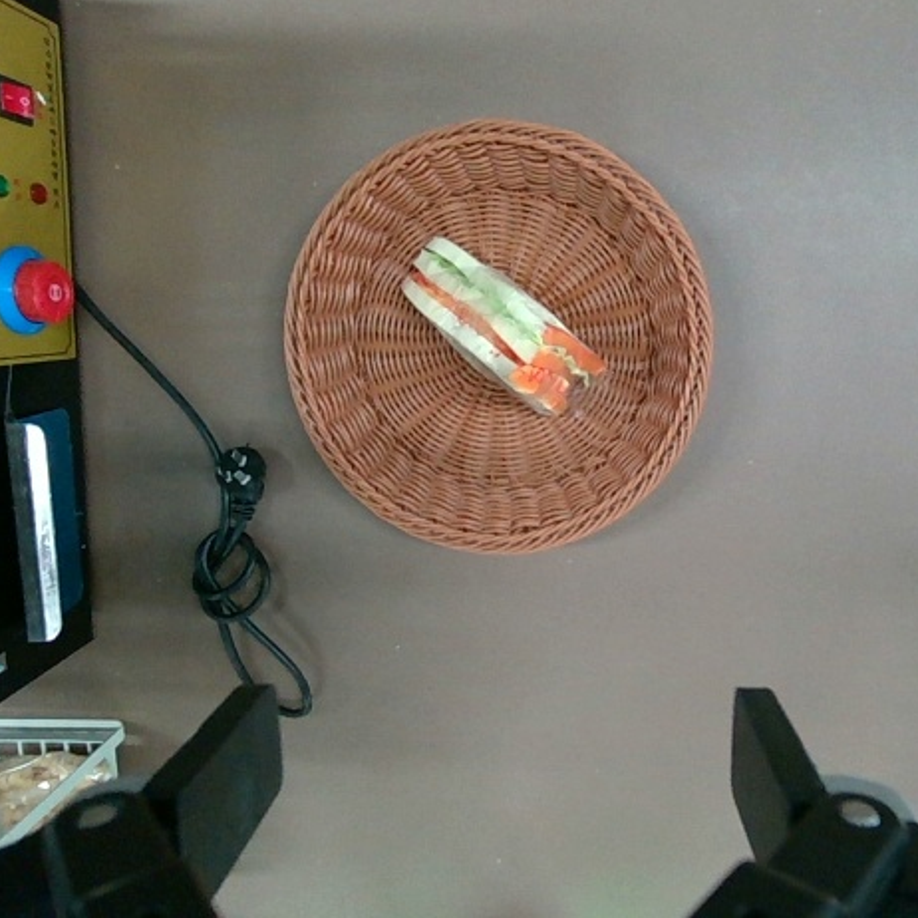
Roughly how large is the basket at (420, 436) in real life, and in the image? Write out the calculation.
Physical size: about 28.9 cm
Edge pixels: (472, 548), (525, 124)
Apparent size = sqrt((525 - 472)^2 + (548 - 124)^2) = 427 px
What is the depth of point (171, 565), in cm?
61.8
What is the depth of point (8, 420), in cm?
49.1
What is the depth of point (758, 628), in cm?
61.8
